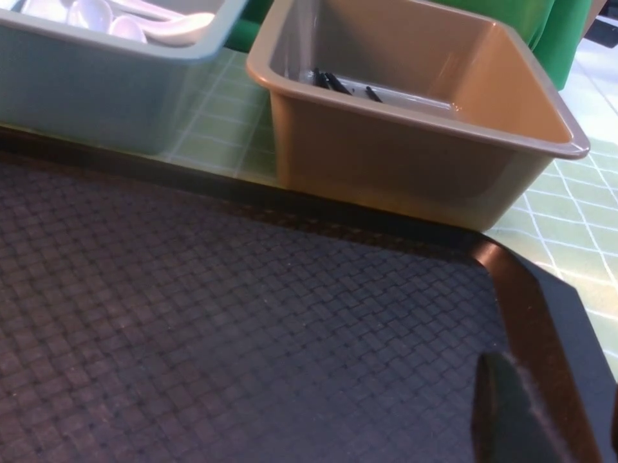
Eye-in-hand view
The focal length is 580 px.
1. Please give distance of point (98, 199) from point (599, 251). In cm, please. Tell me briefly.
36.8 centimeters
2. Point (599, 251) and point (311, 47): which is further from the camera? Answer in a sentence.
The farther one is point (311, 47).
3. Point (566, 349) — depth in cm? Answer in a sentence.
Point (566, 349) sits about 28.7 centimeters away.
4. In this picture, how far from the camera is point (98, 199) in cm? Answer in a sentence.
It's about 38.8 centimeters away.
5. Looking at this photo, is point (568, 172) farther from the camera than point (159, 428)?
yes
